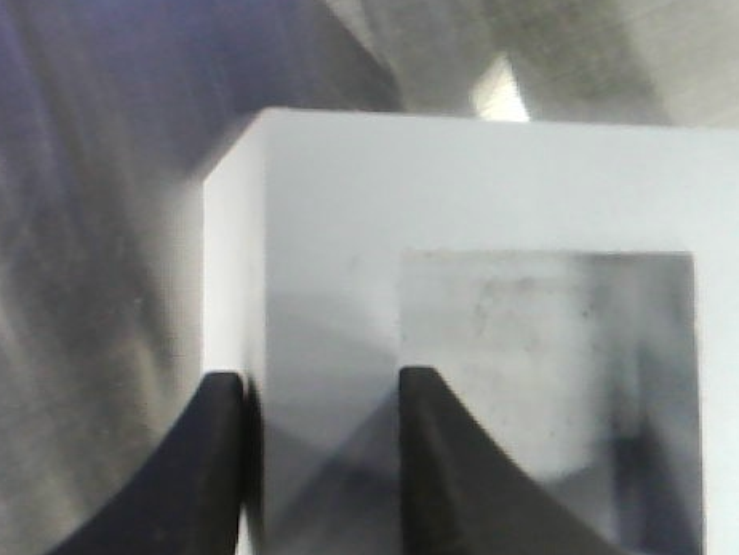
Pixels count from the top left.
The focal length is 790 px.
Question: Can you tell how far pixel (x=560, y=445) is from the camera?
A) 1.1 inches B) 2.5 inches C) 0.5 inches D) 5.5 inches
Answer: D

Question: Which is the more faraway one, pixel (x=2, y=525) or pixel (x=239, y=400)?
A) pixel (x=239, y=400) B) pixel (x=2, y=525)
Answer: B

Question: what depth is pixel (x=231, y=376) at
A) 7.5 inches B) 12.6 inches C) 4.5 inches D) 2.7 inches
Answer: C

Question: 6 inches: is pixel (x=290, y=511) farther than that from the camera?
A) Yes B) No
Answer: B

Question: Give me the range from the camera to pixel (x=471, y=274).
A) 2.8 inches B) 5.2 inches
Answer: B

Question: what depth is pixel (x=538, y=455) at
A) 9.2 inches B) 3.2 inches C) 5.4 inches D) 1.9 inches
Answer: C

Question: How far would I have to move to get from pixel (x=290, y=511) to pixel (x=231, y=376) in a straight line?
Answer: 0.8 inches

